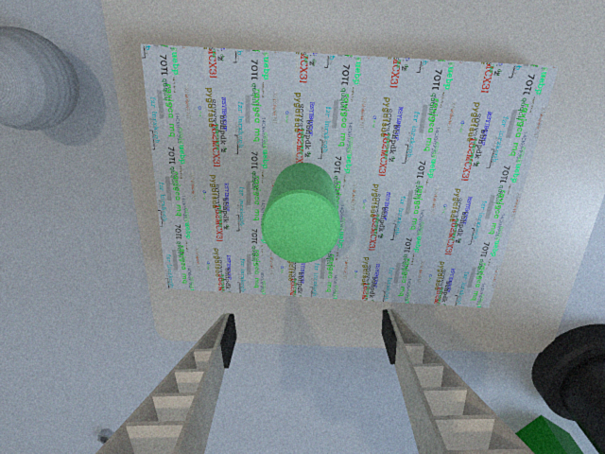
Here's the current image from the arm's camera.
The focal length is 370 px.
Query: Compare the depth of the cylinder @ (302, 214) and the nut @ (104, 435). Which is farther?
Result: The nut.
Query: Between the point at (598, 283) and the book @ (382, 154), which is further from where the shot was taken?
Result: The point at (598, 283).
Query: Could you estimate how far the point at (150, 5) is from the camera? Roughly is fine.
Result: 0.23 m.
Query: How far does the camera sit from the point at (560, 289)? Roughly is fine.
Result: 0.29 m.
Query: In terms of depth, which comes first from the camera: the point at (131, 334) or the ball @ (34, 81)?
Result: The ball @ (34, 81).
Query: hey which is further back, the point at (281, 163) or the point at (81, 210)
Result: The point at (81, 210).
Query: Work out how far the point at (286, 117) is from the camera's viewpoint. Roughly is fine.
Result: 0.22 m.
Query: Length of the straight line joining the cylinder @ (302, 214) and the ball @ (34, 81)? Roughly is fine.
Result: 0.16 m.
